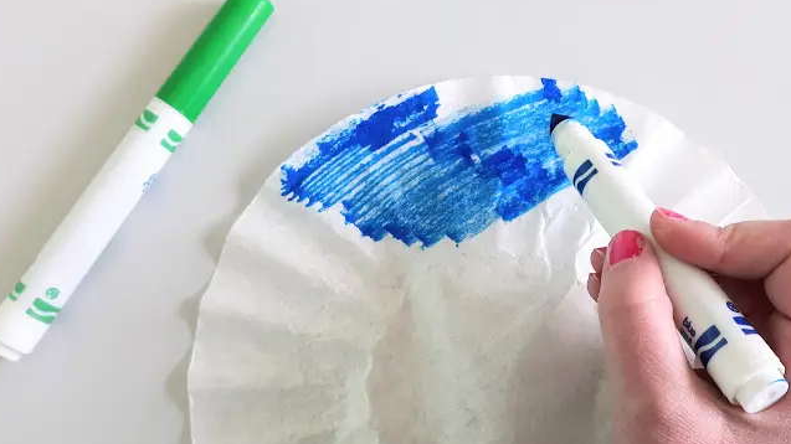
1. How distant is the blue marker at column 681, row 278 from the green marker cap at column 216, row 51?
Just about 17.1 cm.
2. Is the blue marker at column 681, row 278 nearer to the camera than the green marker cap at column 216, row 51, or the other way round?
It's the blue marker.
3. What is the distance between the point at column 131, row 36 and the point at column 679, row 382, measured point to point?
Roughly 21.9 cm.
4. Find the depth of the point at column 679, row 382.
Close to 32.0 cm.
